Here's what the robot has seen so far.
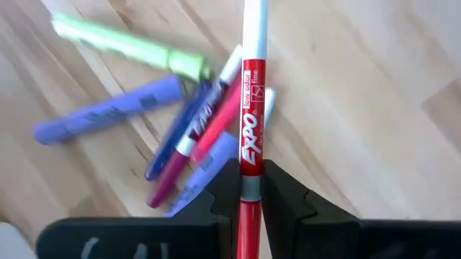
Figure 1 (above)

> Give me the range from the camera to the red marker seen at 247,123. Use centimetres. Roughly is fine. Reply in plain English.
Around 10 centimetres.
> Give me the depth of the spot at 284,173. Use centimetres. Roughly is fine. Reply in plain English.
Approximately 9 centimetres.
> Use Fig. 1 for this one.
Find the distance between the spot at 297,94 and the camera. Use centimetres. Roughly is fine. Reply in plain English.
The spot at 297,94 sits about 18 centimetres away.
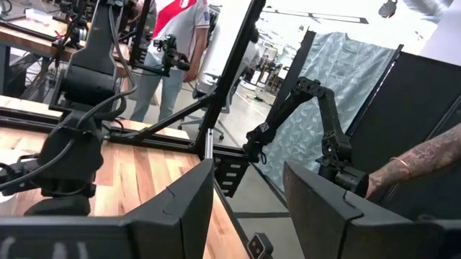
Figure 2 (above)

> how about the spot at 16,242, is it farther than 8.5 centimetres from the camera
no
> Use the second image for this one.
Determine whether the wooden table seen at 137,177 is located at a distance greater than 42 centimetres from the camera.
yes
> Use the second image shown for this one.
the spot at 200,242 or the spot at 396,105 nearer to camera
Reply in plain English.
It's the spot at 200,242.
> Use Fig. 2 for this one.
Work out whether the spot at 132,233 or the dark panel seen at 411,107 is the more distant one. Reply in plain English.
I think the dark panel seen at 411,107.
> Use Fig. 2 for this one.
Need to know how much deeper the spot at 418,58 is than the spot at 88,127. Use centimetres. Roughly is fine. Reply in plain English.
Just about 147 centimetres.
